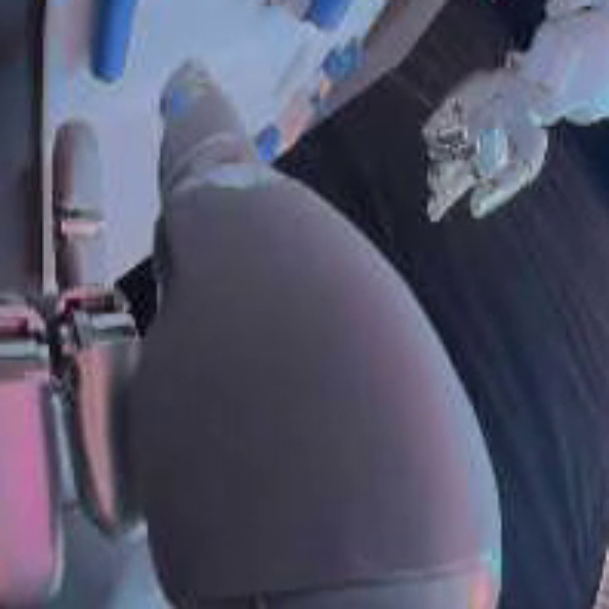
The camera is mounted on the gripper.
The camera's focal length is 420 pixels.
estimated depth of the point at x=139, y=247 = 35.2 cm.
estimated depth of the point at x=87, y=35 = 12.6 cm.
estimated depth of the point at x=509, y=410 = 127.9 cm.
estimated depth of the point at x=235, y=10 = 19.7 cm.
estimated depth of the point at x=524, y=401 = 134.3 cm.
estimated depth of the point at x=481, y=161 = 42.4 cm.
